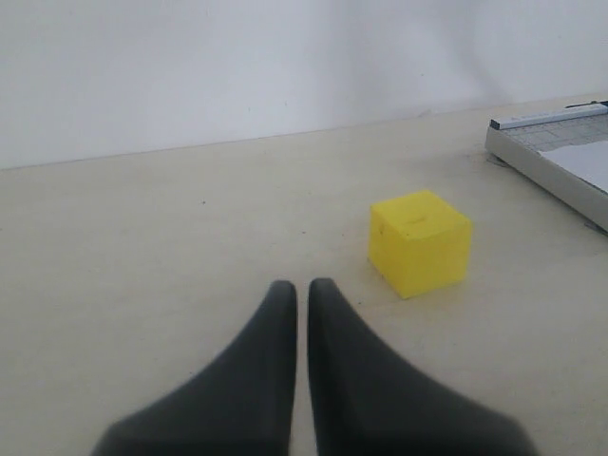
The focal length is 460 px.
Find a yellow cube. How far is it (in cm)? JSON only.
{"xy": [419, 235], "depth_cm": 36.2}
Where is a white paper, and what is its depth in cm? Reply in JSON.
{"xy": [585, 161], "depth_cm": 50.2}
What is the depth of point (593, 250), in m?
0.43
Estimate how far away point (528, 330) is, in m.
0.35
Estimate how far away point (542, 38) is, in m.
0.69
